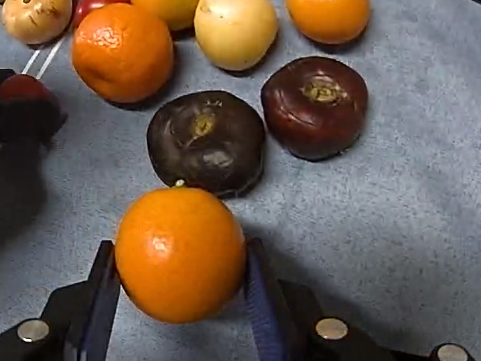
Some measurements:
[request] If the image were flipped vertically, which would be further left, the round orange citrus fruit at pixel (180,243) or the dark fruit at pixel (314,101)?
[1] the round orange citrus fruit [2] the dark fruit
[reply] [1]
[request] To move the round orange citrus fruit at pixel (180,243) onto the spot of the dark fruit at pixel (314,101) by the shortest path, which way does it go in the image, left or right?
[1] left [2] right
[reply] [2]
